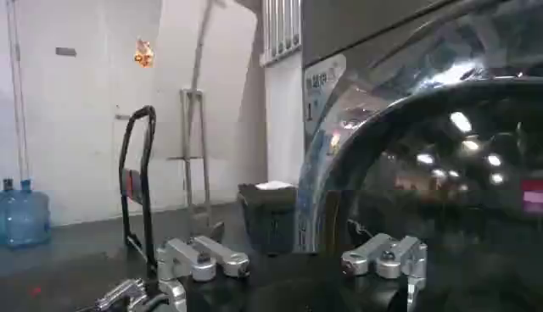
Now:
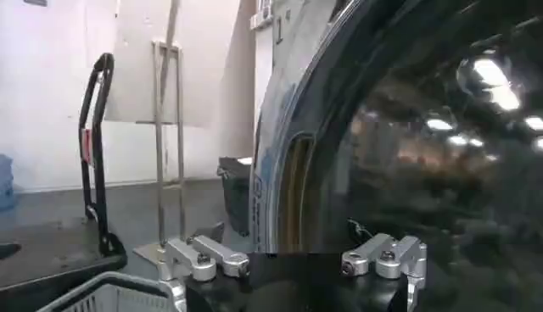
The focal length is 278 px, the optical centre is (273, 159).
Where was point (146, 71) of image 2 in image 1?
[176, 115]
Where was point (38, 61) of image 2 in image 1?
[70, 105]
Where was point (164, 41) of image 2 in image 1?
[189, 88]
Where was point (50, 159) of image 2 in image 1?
[80, 193]
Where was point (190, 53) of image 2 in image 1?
[210, 95]
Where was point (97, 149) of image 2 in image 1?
[146, 188]
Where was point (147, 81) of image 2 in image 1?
[176, 124]
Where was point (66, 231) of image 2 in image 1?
[113, 259]
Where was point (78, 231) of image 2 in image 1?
[120, 260]
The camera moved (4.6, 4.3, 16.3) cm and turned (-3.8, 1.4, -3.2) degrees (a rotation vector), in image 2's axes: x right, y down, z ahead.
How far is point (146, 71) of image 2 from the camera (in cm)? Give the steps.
In image 1: (176, 115)
Lens distortion: small
With the camera's turn undone = (176, 115) rotated by (3.8, -1.4, 3.2) degrees = (170, 90)
Disparity in x = 170 − 146 = 24 px
Pixels from centre = 170 − 273 = -103 px
Depth = (focal length × move right − pixels from centre × move ahead) ÷ disparity = (278 × 4.6 − (-103) × 16.3) ÷ 24 = (1278.8 − (-1678.9)) ÷ 24 = 2957.7 ÷ 24 = 123.2 cm
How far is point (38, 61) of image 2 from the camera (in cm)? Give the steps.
In image 1: (70, 105)
Lens distortion: small
With the camera's turn undone = (70, 105) rotated by (3.8, -1.4, 3.2) degrees = (60, 72)
Disparity in x = 60 − 38 = 22 px
Pixels from centre = 60 − 273 = -213 px
Depth = (focal length × move right − pixels from centre × move ahead) ÷ disparity = (278 × 4.6 − (-213) × 16.3) ÷ 22 = (1278.8 − (-3471.9)) ÷ 22 = 4750.7 ÷ 22 = 215.9 cm
